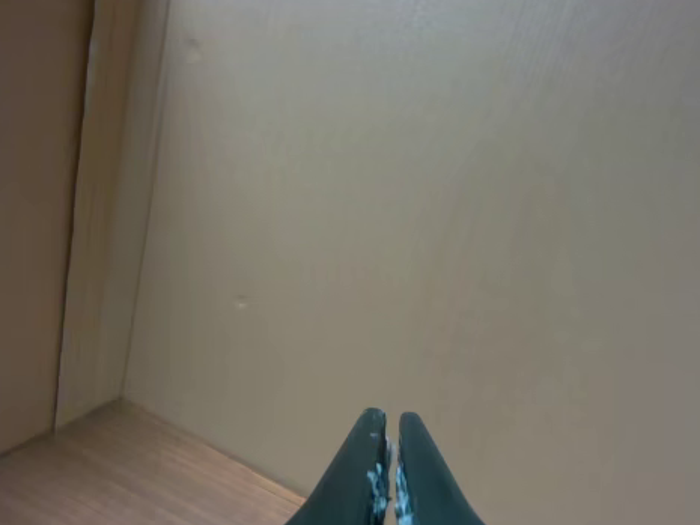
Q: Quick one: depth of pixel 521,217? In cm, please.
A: Approximately 51.1 centimeters.
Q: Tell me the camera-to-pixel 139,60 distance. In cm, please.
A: 63.9 centimeters.
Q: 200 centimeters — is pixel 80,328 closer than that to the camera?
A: yes
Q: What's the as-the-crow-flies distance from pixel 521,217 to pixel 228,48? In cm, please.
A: ~41.2 centimeters
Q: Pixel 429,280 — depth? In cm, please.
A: Looks like 56.7 centimeters.
